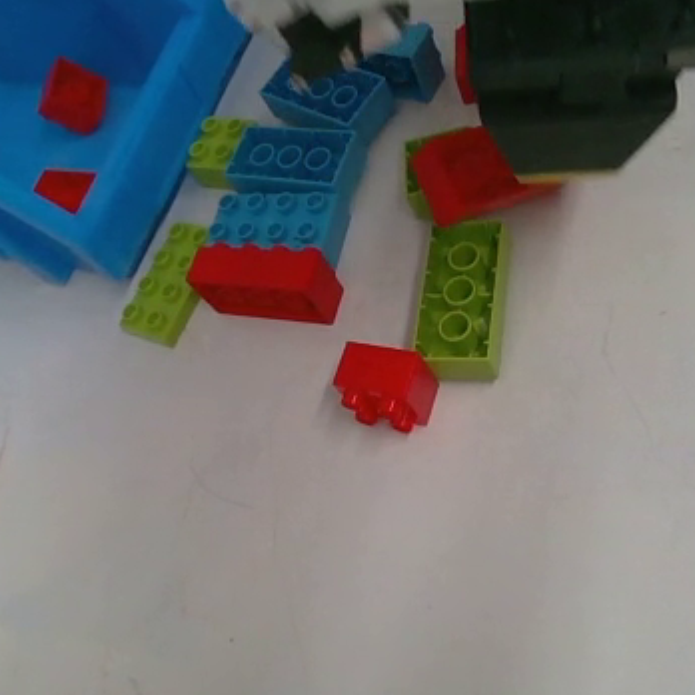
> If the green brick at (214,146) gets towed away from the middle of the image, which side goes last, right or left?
Right.
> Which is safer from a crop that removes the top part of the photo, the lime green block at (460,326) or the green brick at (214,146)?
The lime green block.
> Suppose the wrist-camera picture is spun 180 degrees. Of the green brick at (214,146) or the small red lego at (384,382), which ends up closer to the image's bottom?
The green brick.
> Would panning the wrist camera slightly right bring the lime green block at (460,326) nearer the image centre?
Yes.
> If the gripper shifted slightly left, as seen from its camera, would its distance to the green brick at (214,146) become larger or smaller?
Smaller.
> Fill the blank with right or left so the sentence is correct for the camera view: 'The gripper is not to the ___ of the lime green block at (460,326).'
Right.
